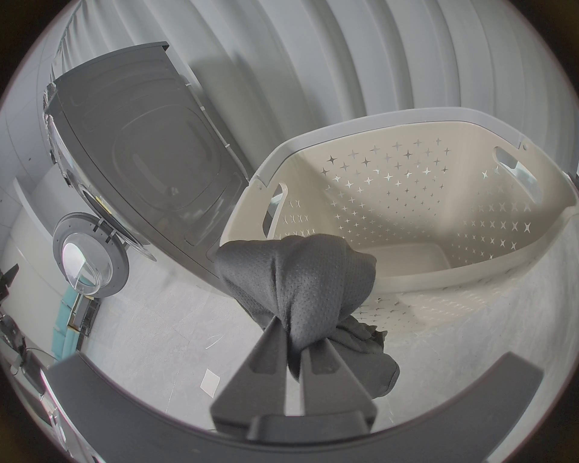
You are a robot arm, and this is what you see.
In camera coordinates, the bunched dark garment located at (x=298, y=280) has a depth of 2.7 inches.
In camera coordinates, pixel (x=417, y=141) has a depth of 7.9 inches.
In camera coordinates, the basket located at (x=386, y=122) has a depth of 7.9 inches.
In camera coordinates, pixel (x=172, y=115) has a depth of 11.8 inches.
In camera coordinates, pixel (x=218, y=296) has a depth of 22.1 inches.
In camera coordinates, pixel (x=319, y=154) has a depth of 10.4 inches.
